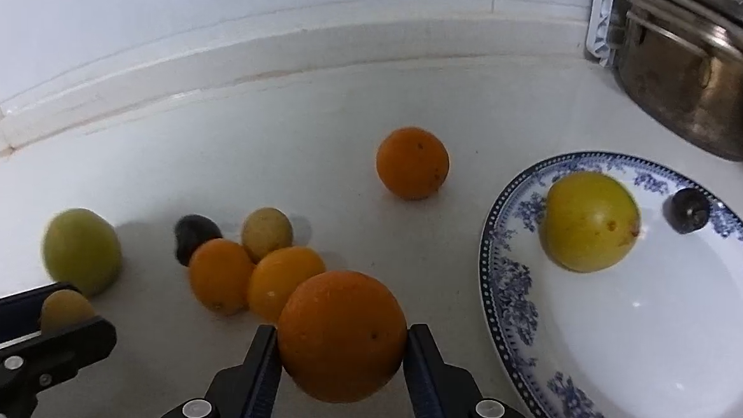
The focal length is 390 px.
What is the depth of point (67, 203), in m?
0.253
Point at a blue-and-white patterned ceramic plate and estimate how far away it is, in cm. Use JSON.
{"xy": [631, 362], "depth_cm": 13.2}
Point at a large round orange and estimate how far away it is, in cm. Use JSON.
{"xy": [341, 330], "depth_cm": 9.6}
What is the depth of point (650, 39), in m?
0.238
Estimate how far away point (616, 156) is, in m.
0.213
